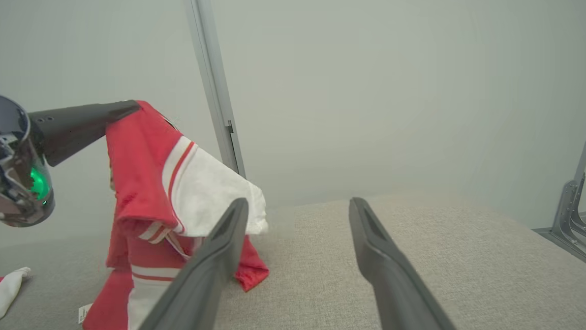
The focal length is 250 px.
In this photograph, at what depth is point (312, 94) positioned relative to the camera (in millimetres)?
669

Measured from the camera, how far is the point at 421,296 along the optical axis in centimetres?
6.1

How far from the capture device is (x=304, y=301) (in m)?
0.245

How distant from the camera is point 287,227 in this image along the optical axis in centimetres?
39.2

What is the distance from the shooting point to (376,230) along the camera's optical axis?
0.086 m

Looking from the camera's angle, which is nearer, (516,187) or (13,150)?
(13,150)

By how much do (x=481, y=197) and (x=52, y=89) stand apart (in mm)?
1248

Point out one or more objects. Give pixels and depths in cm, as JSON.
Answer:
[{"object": "small white tag", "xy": [84, 312], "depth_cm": 26.0}]

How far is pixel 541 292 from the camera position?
0.227 metres

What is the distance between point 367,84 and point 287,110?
0.215 meters

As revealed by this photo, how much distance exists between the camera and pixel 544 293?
22.5cm

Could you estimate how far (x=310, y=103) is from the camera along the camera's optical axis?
0.677 m

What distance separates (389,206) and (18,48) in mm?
968

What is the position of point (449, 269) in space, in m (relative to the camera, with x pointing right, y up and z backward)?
(0.175, -0.117, -0.268)

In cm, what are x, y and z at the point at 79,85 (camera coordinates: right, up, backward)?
(-56.4, 21.1, -66.0)

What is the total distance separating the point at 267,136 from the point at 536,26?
2.337 ft

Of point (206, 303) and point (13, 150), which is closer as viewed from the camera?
point (206, 303)

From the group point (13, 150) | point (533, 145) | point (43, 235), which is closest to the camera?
point (13, 150)
